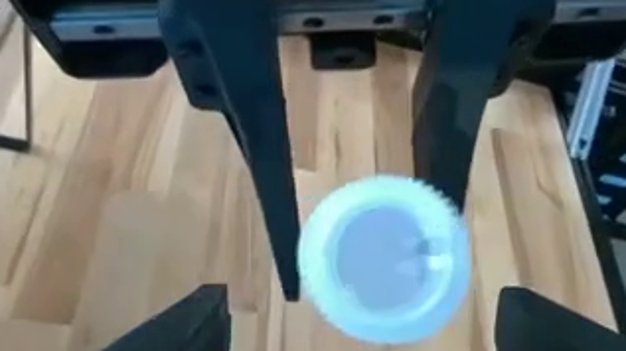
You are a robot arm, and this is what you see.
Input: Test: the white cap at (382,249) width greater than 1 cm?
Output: yep
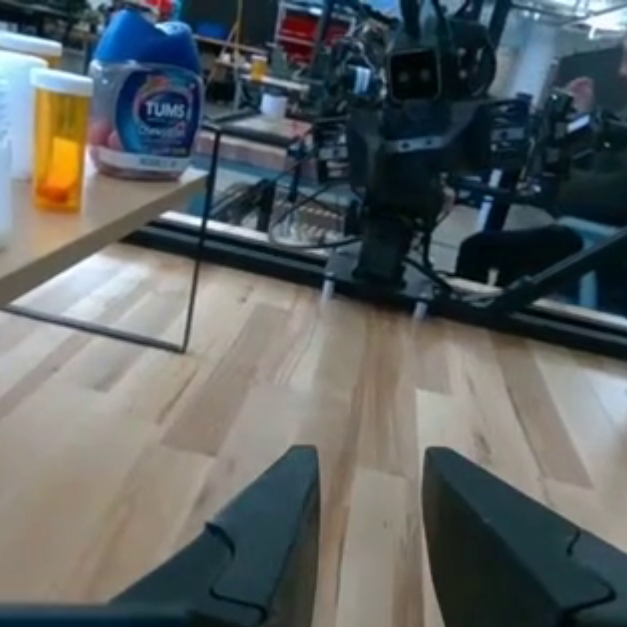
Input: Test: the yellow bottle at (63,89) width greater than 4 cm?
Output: nope
